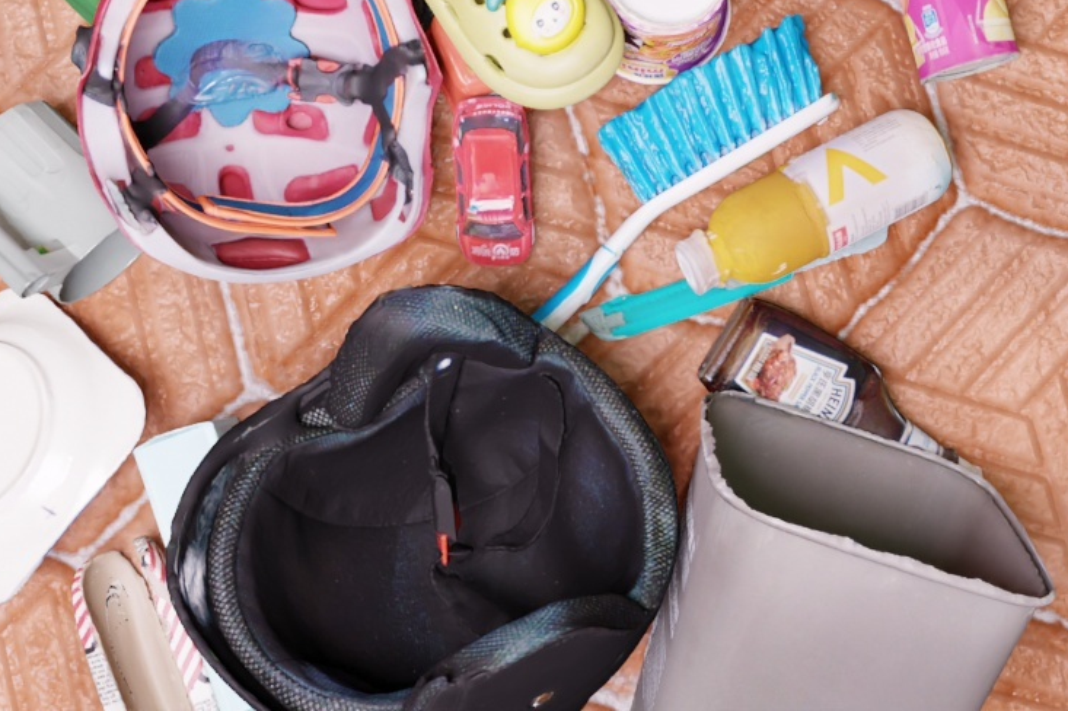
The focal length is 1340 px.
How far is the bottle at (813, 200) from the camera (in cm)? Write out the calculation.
Edge pixels: (681, 272), (943, 140)
Physical size ≈ 19.3 cm
Apparent size = √((943 - 681)² + (272 - 140)²) = 293 px
Depth = focal length × physical size / apparent size = 1340 × 19.3 / 293 = 88.3 cm
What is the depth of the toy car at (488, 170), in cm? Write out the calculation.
Edge pixels: (488, 95), (497, 266)
Physical size ≈ 10.9 cm
Apparent size = √((497 - 488)² + (266 - 95)²) = 171 px
Depth = focal length × physical size / apparent size = 1340 × 10.9 / 171 = 85.4 cm
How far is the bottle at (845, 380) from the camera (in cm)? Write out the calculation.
Edge pixels: (699, 379), (958, 455)
Physical size ≈ 17.8 cm
Apparent size = √((958 - 699)² + (455 - 379)²) = 270 px
Depth = focal length × physical size / apparent size = 1340 × 17.8 / 270 = 88.3 cm
